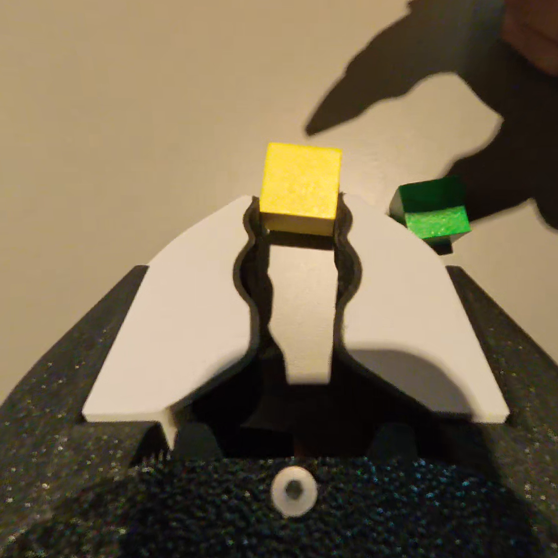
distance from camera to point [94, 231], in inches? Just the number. 6.2
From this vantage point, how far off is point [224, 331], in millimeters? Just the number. 80
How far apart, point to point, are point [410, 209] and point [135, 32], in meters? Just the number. 0.151
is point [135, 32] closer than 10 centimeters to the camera No.
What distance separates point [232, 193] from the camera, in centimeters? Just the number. 15.3
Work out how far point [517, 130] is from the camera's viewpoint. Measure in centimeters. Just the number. 14.1
